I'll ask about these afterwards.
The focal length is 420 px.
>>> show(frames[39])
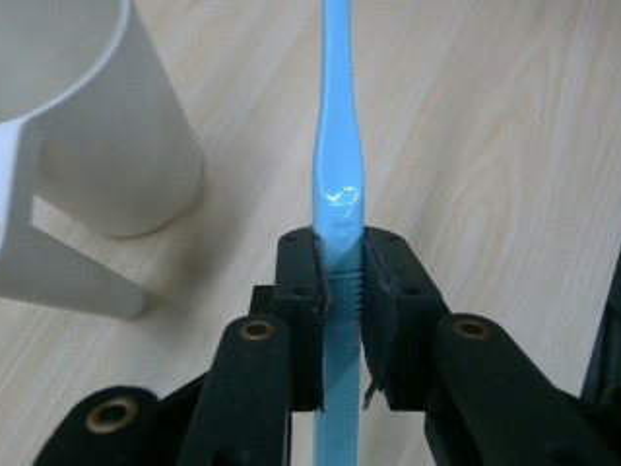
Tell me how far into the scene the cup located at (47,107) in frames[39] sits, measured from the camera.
11.1 cm
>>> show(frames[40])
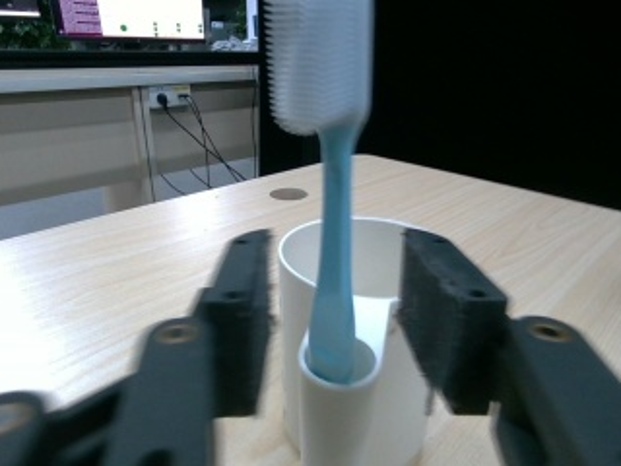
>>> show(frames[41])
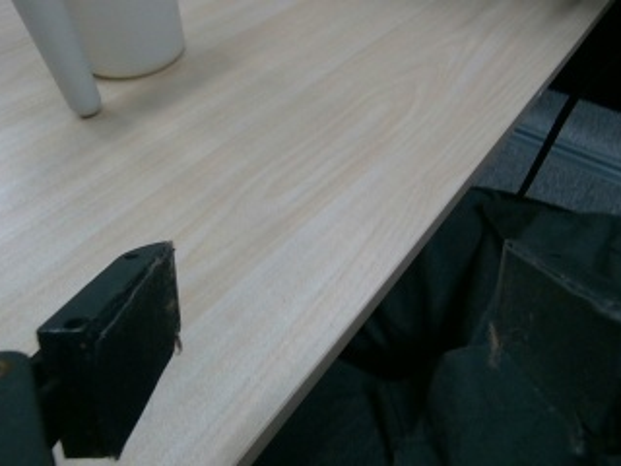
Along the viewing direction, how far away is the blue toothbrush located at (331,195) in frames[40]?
7.3 cm
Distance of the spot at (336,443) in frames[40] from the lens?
11.3 cm
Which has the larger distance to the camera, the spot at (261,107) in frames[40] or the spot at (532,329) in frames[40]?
the spot at (261,107) in frames[40]
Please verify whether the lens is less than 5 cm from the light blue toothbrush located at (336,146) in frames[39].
no
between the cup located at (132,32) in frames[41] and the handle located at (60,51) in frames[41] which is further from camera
the cup
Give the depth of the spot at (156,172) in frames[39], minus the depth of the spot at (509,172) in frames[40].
-92.3 cm
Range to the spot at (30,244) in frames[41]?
17.2 cm
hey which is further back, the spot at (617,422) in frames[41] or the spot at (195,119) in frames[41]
the spot at (195,119) in frames[41]
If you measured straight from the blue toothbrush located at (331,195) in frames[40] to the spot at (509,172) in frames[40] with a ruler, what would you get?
114.7 cm
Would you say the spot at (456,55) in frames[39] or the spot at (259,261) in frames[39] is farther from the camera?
the spot at (456,55) in frames[39]
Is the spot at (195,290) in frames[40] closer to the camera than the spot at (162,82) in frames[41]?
no
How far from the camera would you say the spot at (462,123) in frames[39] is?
21.3 cm
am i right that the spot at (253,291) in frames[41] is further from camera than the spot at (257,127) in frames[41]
no
